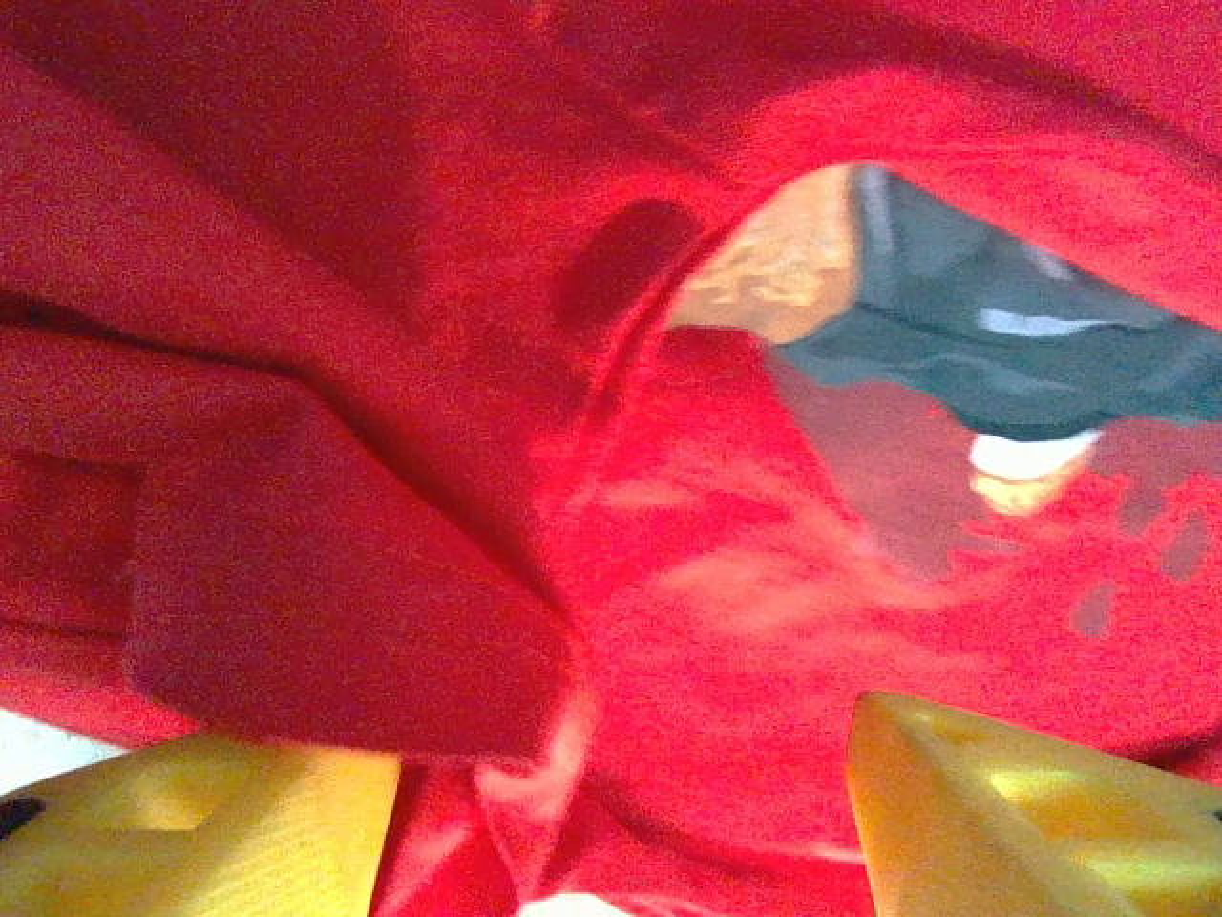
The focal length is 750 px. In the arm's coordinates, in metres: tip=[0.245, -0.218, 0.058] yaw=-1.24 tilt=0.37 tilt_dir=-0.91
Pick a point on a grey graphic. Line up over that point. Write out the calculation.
Grey graphic: at (993, 344)
Where the gripper would land: (536, 568)
Error right in the image ≈ 0.093 m
Error up in the image ≈ 0.034 m
Image right, in the arm's axes = (cos(yaw), sin(yaw)) = (cos(-1.24), sin(-1.24)) = (0.325, -0.946)
Image up, in the arm's axes = (-sin(yaw), cos(yaw)) = (0.946, 0.325)
Move = error right × image right + error up × image up = 0.093 × (0.325, -0.946) + 0.034 × (0.946, 0.325) = (0.062, -0.077) m
Goal = tip + move = (0.245, -0.218) + (0.062, -0.077) = (0.307, -0.295) m
Length of the move = √(0.062² + (-0.077)²) = 0.099 m
Lined up to begin with (within 0.02 m)? 0.099 ≥ 0.02, so no
